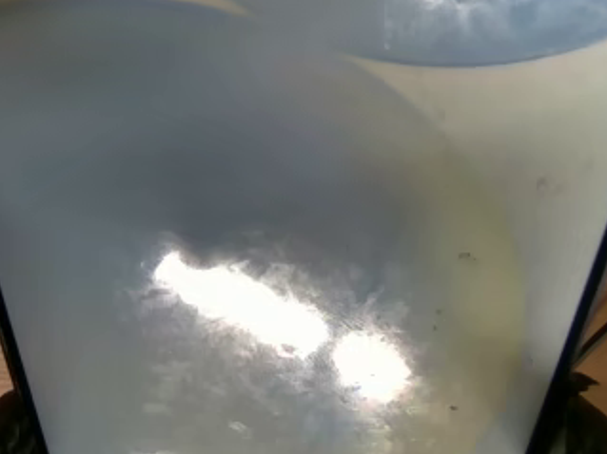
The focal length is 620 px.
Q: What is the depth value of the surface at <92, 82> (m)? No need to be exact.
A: ~0.06 meters.
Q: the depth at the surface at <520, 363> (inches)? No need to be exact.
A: ~3 inches.
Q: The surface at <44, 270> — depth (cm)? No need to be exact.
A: ~7 centimeters.
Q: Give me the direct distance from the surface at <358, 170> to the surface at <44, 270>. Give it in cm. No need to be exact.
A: ~4 centimeters.
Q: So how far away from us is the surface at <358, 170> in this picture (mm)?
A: ~67 millimeters.
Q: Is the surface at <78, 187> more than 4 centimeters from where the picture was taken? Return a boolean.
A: True
